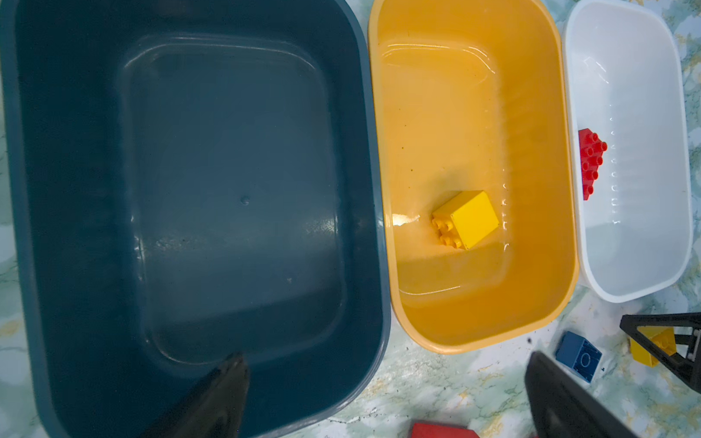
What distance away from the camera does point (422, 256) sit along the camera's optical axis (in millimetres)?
255

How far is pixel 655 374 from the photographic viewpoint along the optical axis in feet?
1.090

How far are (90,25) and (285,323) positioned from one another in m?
0.203

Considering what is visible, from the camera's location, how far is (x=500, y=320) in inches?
8.52

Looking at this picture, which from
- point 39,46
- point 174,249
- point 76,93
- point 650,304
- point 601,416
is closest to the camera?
point 601,416

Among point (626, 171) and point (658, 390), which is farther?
point (658, 390)

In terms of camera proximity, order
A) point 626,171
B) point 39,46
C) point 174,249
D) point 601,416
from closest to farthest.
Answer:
1. point 601,416
2. point 39,46
3. point 174,249
4. point 626,171

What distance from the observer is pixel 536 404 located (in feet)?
0.281

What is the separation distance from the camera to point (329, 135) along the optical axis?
0.229 meters

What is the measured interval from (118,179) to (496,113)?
30.2 cm

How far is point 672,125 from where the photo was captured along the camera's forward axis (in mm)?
252

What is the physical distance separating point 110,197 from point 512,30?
31.3cm

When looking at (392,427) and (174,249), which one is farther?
(392,427)

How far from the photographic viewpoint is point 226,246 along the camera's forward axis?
21.9 centimetres

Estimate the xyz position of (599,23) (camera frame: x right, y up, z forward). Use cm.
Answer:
(23.7, 17.3, 24.0)

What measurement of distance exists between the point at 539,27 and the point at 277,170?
23.1 cm

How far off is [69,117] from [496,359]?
1.173ft

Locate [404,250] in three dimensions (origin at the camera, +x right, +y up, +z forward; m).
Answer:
(0.049, -0.025, 0.251)

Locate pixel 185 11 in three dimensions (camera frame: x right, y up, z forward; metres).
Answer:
(-0.101, 0.121, 0.187)

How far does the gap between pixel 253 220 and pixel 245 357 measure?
0.091 meters

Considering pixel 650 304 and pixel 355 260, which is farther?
pixel 650 304

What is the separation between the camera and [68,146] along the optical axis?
0.166m

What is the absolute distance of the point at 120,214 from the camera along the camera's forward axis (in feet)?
0.661
